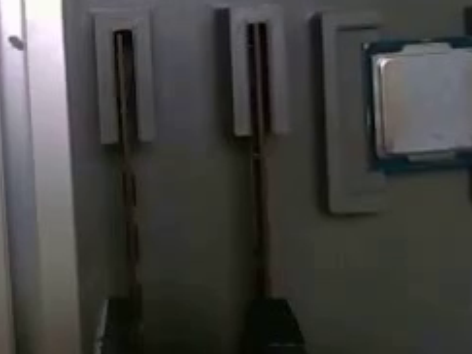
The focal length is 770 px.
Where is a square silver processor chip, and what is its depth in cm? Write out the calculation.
Pixel: (428, 86)
Opposite edges: (425, 42), (433, 162)
Apparent size = √((433 − 425)² + (162 − 42)²) = 120 px
True size ≈ 3.5 cm
Distance = focal length × true size / apparent size = 770 × 3.5 / 120 = 22.5 cm
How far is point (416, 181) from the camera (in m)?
0.231
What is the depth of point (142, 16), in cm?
21.0
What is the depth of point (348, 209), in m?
0.223
